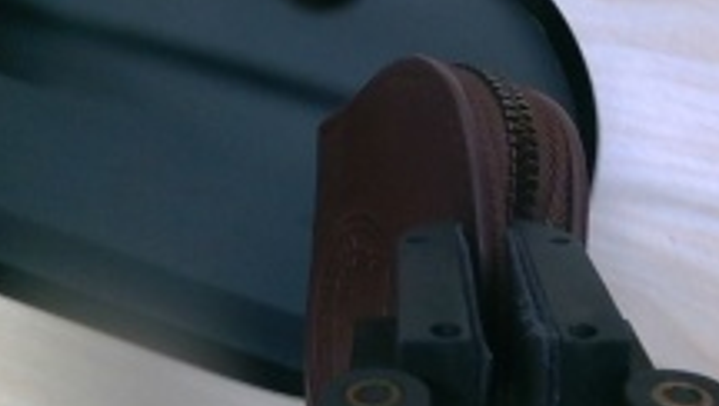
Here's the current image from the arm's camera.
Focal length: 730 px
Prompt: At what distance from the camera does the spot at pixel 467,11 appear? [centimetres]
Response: 23.9 centimeters

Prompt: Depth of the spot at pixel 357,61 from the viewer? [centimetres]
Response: 24.5 centimeters

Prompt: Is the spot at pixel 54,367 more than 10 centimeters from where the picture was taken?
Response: yes

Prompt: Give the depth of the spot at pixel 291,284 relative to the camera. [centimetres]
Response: 25.0 centimeters

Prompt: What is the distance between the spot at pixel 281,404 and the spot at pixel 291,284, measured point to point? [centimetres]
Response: 4.2 centimeters

